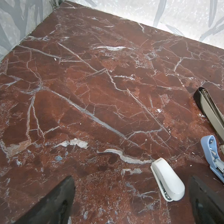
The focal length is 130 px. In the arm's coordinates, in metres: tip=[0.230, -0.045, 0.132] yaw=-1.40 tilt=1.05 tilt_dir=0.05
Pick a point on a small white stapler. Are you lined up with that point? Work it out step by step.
Small white stapler: at (167, 180)
Going straight down, the gripper lands at: (112, 191)
Gap right in the picture ≈ 0.079 m
Gap up in the picture ≈ 0.012 m
Picture right, in the arm's axes = (cos(yaw), sin(yaw)) = (cos(-1.40), sin(-1.40)) = (0.170, -0.985)
Picture up, in the arm's axes = (-sin(yaw), cos(yaw)) = (0.985, 0.170)
Move = gap right × picture right + gap up × picture up = 0.079 × (0.170, -0.985) + 0.012 × (0.985, 0.170) = (0.025, -0.076) m
Target = tip + move = (0.230, -0.045) + (0.025, -0.076) = (0.255, -0.121) m
Length of the move = √(0.025² + (-0.076)²) = 0.080 m
Lined up (within 0.02 m)? 0.080 ≥ 0.02, so no
